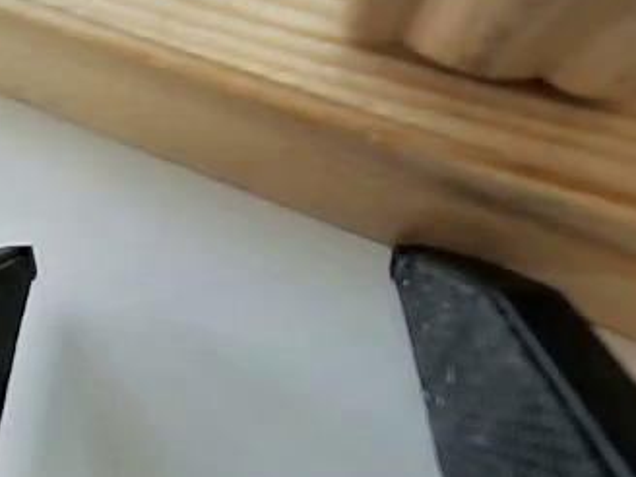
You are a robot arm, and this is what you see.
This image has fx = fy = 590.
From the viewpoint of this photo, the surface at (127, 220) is 11.1 centimeters away.
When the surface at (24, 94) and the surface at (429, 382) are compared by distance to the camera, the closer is the surface at (429, 382).
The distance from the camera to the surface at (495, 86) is 8.7 centimeters.
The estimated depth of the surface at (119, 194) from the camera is 11.4 centimeters.
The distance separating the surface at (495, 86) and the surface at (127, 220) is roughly 6.9 centimeters.
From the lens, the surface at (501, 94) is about 8.7 centimeters away.
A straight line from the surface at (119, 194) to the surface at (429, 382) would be 6.9 centimeters long.
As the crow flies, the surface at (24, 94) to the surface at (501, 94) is 9.5 centimeters.
